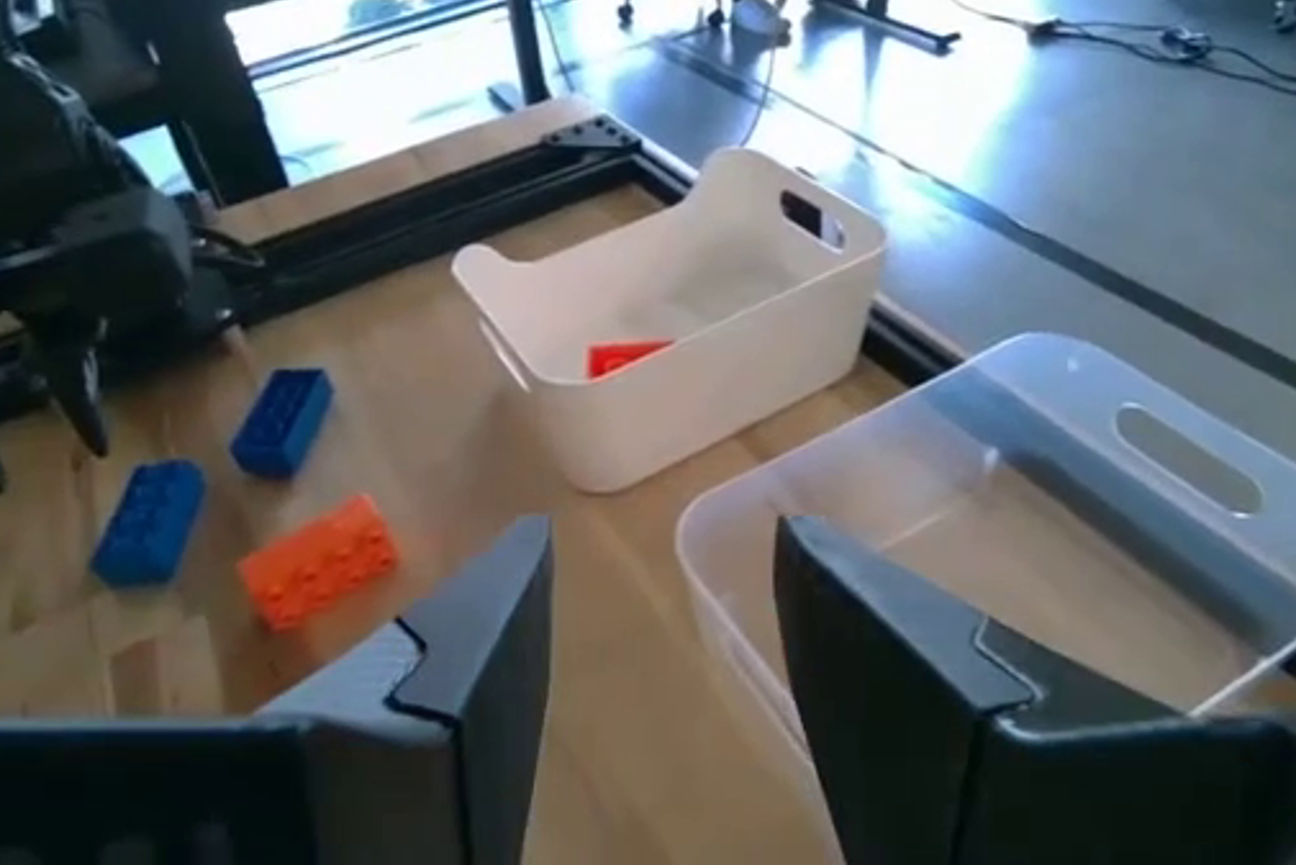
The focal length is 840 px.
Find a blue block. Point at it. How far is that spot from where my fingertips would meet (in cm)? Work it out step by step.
Where the fingertips would meet: at (674, 548), depth ≈ 10.9 cm
Blue block: at (278, 432), depth ≈ 44.5 cm
Ahead = object depth - fingertip depth = 44.5 - 10.9 = 33.6 cm
Right of the fingertips ≈ -17.9 cm
Down from the fingertips ≈ -0.4 cm
Distance = √(ahead² + right² + down²) = √(33.6² + (-17.9)² + (-0.4)²) = 38.1 cm
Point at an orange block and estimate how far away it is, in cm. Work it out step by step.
Pixel: (311, 565)
Edges: (251, 601), (387, 527)
Apparent size = √((387 - 251)² + (601 - 527)²) = 155 px
Physical size ≈ 6.5 cm
Depth = focal length · physical size / apparent size = 840 · 6.5 / 155 = 35.2 cm
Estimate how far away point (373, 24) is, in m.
3.42
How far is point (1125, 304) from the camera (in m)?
1.79
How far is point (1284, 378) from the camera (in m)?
1.58
